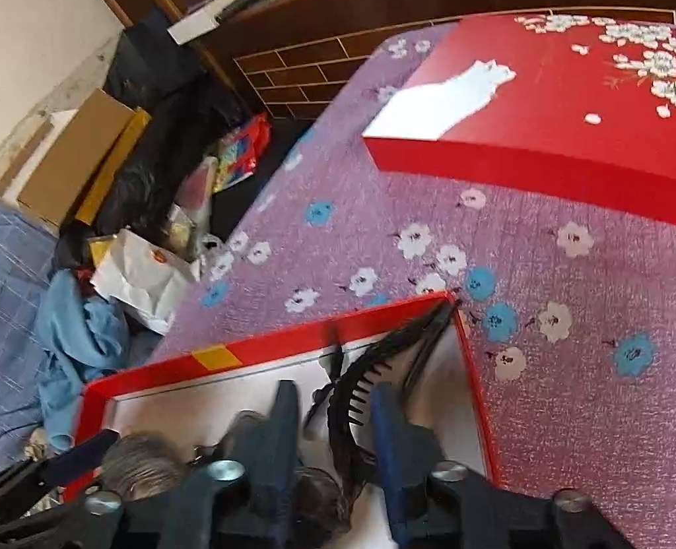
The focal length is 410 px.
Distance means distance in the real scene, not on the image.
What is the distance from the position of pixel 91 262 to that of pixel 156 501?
2.987 feet

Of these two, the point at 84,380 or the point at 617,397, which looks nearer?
the point at 617,397

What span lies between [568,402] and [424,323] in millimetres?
79

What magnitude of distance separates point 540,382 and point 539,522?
0.12 m

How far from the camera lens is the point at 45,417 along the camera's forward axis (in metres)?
0.72

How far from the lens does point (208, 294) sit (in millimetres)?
306

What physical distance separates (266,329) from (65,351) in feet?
2.40

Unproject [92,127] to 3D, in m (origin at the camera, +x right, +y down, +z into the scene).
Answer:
(-0.567, -0.348, 0.773)

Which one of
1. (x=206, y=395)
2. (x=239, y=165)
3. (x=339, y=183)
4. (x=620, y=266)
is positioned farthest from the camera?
(x=239, y=165)

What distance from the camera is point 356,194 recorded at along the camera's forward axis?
30.7cm

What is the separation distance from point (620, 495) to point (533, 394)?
0.217 feet

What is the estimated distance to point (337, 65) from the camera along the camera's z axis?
29.81 inches

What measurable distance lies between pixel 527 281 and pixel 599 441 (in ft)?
0.31

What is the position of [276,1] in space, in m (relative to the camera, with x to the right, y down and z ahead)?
(-0.117, -0.535, 0.657)

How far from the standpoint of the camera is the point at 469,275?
223 millimetres

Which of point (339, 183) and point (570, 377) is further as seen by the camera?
point (339, 183)

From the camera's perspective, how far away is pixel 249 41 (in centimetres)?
84.1

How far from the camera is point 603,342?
0.17 metres

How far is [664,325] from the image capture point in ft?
0.50

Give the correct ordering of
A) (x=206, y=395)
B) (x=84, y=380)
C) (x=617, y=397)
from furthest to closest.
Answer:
(x=84, y=380) > (x=206, y=395) > (x=617, y=397)

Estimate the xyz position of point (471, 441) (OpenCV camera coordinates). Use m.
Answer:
(0.060, 0.074, 0.163)

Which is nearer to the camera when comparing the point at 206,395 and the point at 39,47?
the point at 206,395

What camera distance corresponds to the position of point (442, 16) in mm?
544
